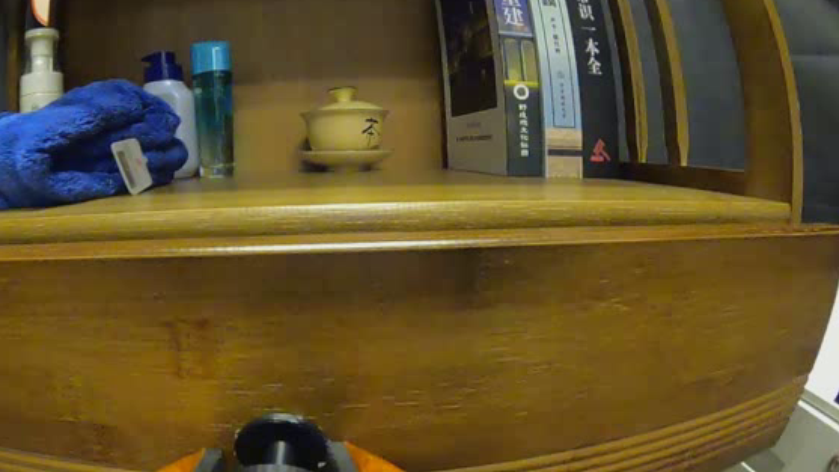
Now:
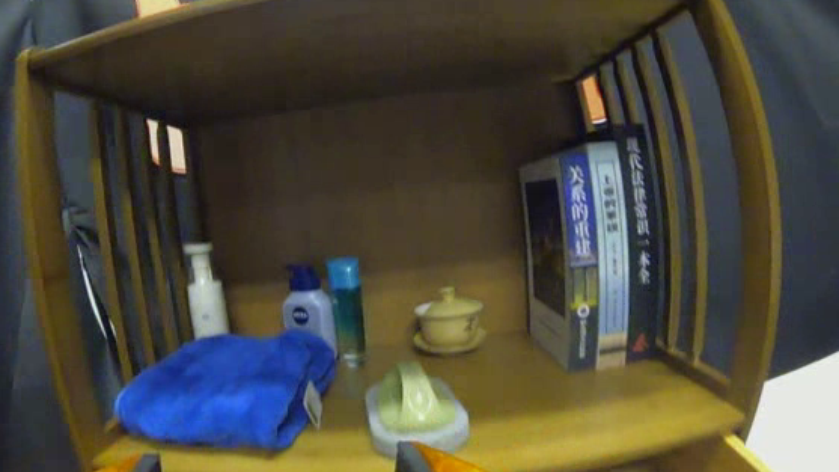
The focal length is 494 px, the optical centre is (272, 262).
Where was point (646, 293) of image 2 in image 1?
[601, 89]
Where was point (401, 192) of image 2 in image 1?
[292, 0]
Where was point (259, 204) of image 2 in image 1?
[127, 14]
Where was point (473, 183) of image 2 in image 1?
out of view
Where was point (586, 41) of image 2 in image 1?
out of view
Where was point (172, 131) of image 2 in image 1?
out of view
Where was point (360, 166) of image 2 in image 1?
out of view
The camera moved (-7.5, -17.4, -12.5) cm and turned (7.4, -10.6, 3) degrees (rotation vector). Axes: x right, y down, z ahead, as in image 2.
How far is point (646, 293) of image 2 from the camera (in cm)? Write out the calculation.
Same point in image 1: (601, 89)
Lens distortion: too large to triangulate
Depth ≈ 39.6 cm
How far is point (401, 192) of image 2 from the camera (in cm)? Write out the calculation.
Same point in image 1: (292, 0)
Lens distortion: too large to triangulate
Depth ≈ 64.8 cm
